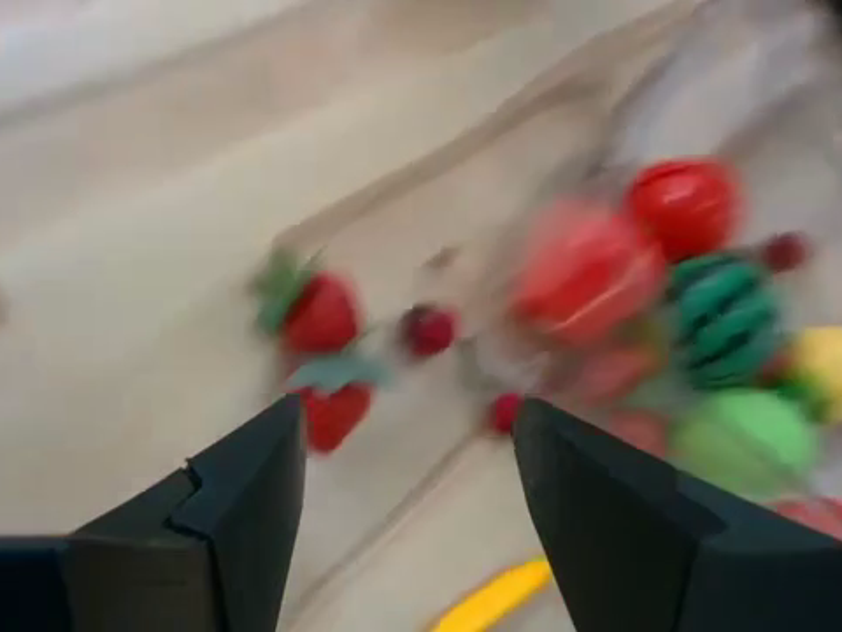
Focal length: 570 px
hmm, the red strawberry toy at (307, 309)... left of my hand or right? Left.
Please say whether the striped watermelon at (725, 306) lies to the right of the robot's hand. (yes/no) Yes.
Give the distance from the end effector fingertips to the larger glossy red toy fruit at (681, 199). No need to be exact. 9 in.
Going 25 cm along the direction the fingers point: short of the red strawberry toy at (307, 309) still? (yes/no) No.
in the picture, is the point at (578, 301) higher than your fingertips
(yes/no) Yes.
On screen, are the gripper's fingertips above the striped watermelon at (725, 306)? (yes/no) No.
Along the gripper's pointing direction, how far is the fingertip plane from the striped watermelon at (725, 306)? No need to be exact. 5 in.
